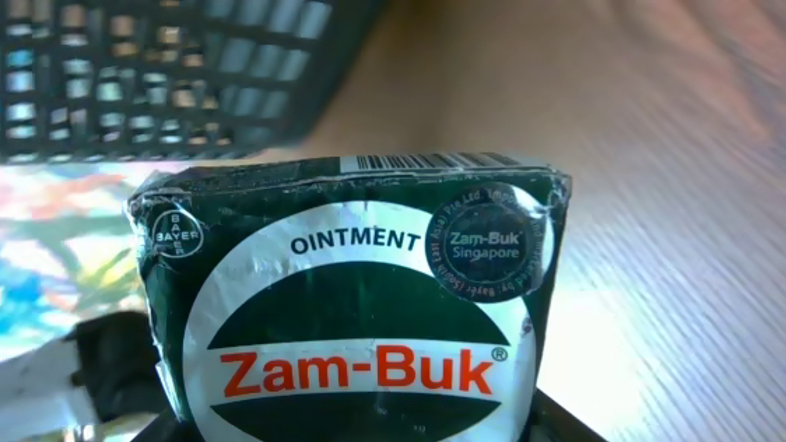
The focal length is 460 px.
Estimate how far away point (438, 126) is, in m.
0.286
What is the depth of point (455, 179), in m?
0.063
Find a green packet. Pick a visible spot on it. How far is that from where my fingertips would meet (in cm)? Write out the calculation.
Where the fingertips would meet: pixel (340, 416), depth ≈ 9.5 cm
Green packet: pixel (347, 273), depth ≈ 6.6 cm
Ahead = object depth − fingertip depth = 6.6 − 9.5 = -2.9 cm
Right of the fingertips ≈ 0.1 cm
Down from the fingertips ≈ -3.1 cm
Distance = √(ahead² + right² + down²) = √((-2.9)² + 0.1² + (-3.1)²) = 4.2 cm
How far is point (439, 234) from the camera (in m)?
0.064
